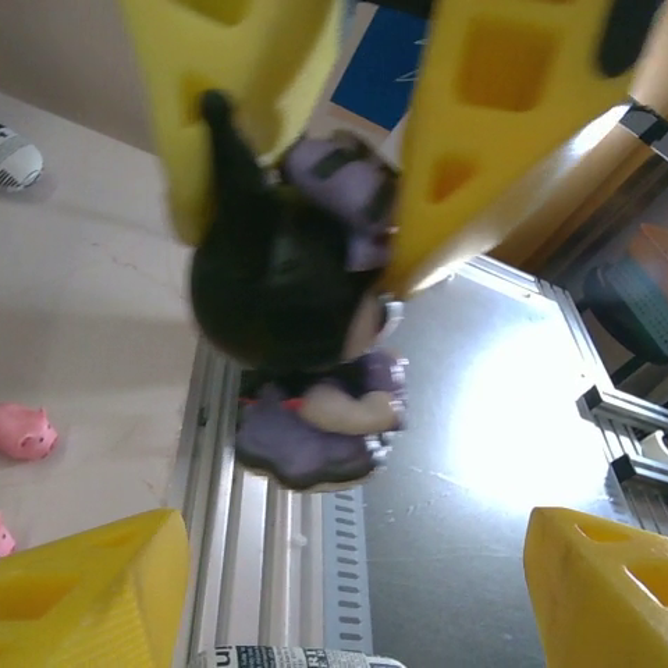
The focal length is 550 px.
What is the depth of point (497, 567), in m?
0.51
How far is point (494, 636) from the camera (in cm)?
45.6
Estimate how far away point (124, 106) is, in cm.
67.0
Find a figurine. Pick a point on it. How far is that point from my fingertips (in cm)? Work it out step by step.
Where the fingertips would meet: at (356, 536), depth ≈ 9.4 cm
Figurine: at (17, 430), depth ≈ 35.1 cm
Ahead = object depth - fingertip depth = 35.1 - 9.4 = 25.7 cm
Right of the fingertips ≈ -21.5 cm
Down from the fingertips ≈ 2.8 cm
Distance = √(ahead² + right² + down²) = √(25.7² + (-21.5)² + 2.8²) = 33.6 cm
